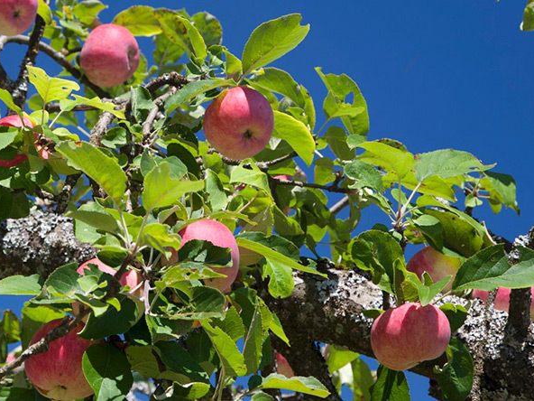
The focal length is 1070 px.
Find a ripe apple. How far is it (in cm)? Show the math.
Position in the image: (409, 336)
Edge pixels: (372, 347), (447, 323)
Size in pixels = √((447 - 372)² + (347 - 323)²) = 79 px
Physical size ≈ 6.5 cm
Depth = focal length · physical size / size in pixels = 1070 · 6.5 / 79 = 88.0 cm
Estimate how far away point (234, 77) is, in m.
0.996
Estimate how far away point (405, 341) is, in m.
0.884
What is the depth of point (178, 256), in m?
0.773
